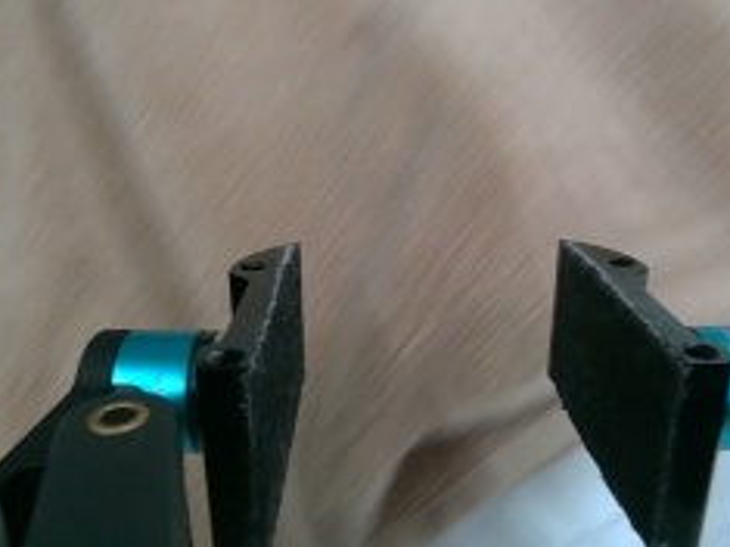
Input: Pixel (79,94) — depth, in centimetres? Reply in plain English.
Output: Pixel (79,94) is at a depth of 22.9 cm.
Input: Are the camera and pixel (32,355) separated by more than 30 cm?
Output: no
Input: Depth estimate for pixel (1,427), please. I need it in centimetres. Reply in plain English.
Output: Seen from the camera, pixel (1,427) lies at a depth of 16.7 cm.
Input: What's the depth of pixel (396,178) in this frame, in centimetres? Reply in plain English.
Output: From where the picture was taken, pixel (396,178) is about 18.2 cm away.
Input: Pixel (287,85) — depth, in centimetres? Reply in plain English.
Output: In this image, the depth of pixel (287,85) is roughly 21.0 cm.
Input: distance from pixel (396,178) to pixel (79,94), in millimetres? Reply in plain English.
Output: Measured in 3D, the distance from pixel (396,178) to pixel (79,94) is 122 mm.
